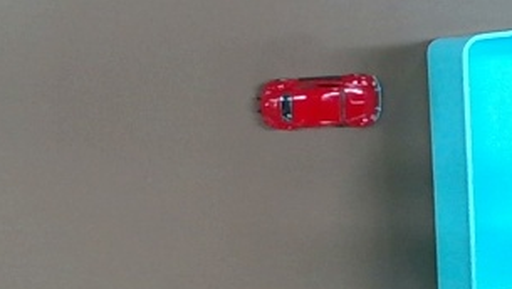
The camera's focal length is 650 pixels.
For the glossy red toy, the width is 44 millimeters.
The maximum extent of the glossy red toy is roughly 110 millimeters.
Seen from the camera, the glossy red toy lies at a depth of 584 millimeters.
